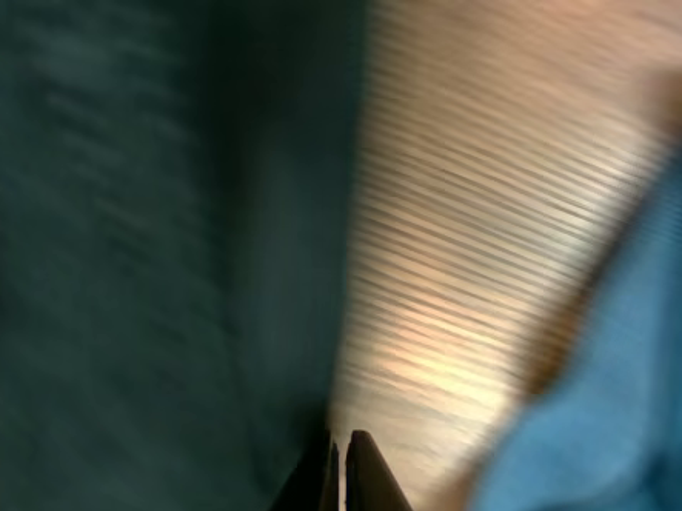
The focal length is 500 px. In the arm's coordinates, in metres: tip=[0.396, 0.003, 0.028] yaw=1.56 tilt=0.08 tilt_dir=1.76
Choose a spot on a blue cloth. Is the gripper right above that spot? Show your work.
Blue cloth: at (670, 456)
Going straight down, the gripper lands at: (333, 343)
Error right in the picture ≈ 0.106 m
Error up in the picture ≈ -0.045 m
Picture right, in the arm's axes = (cos(yaw), sin(yaw)) = (cos(1.56), sin(1.56)) = (0.011, 1.000)
Picture up, in the arm's axes = (-sin(yaw), cos(yaw)) = (-1.000, 0.011)
Move = error right × picture right + error up × picture up = 0.106 × (0.011, 1.000) + (-0.045) × (-1.000, 0.011) = (0.046, 0.106) m
Target = tip + move = (0.396, 0.003) + (0.046, 0.106) = (0.442, 0.109) m
Length of the move = √(0.046² + 0.106²) = 0.116 m
Lined up (within 0.02 m)? 0.116 ≥ 0.02, so no
